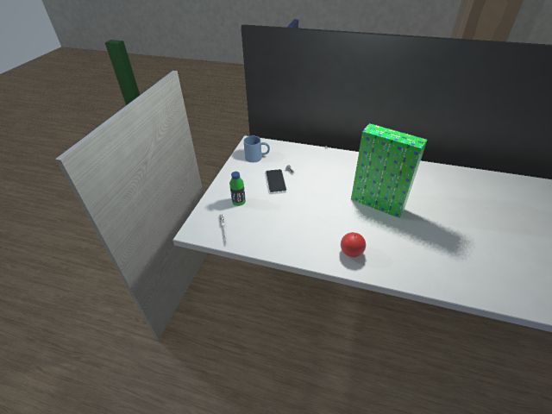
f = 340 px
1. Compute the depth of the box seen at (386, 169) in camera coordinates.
Around 1.09 metres
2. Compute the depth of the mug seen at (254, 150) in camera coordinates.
Around 1.40 metres
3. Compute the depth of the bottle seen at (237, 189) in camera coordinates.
Around 1.19 metres
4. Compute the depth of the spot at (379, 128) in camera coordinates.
Around 1.07 metres
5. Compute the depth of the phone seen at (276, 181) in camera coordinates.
Around 1.33 metres
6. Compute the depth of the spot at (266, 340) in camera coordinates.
Around 1.76 metres
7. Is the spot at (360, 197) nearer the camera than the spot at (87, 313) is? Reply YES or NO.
YES
